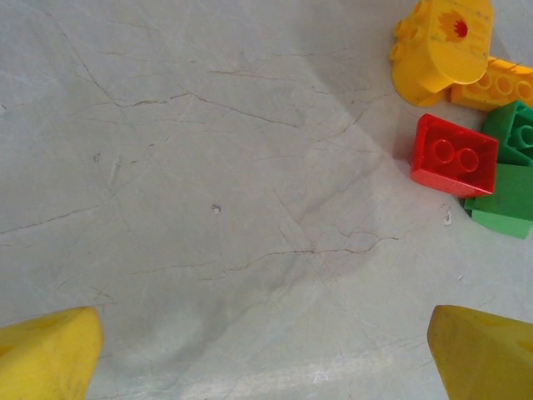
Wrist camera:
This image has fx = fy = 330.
Operator: Is the strip of image to the left of the green lego @ (510, 124) wider than the strip to its right?
(A) no
(B) yes
Robot: (B) yes
Operator: Suppose a robot must pull the red lego @ (454, 157), not push it, so it lines up with the image centre. Which side of the red lego @ (454, 157) should the gripper hold, left or right?
(A) right
(B) left
Robot: (B) left
